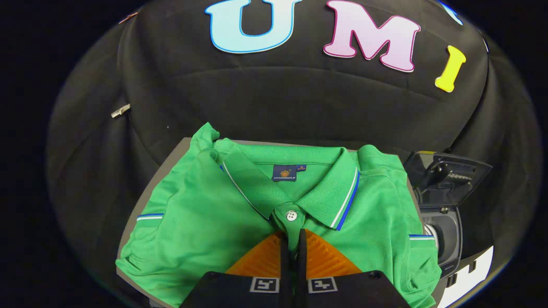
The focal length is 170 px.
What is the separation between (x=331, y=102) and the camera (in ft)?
2.000

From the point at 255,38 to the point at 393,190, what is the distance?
60.7 centimetres

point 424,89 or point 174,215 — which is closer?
point 174,215

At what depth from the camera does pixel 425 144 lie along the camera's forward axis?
633 mm

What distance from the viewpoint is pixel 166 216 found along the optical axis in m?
0.137

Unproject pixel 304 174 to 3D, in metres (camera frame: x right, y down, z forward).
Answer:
(0.034, 0.027, 0.187)

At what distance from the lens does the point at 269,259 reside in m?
0.087

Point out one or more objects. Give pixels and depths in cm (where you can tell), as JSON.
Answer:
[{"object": "desk", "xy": [174, 154]}, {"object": "green polo shirt", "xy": [209, 215], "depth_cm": 14.2}]

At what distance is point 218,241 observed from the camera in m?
0.123

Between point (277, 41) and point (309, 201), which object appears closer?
point (309, 201)

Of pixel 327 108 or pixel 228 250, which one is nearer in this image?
pixel 228 250

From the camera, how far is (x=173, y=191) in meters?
0.167

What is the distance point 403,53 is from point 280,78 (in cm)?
50.5

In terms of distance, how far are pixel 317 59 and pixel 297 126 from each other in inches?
13.30

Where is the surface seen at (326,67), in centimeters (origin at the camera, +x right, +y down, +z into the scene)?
(17.2, -35.8, 50.6)

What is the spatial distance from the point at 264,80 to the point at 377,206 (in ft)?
1.932

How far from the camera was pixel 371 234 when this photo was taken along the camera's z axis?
0.371ft

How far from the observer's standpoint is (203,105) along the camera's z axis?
652 millimetres
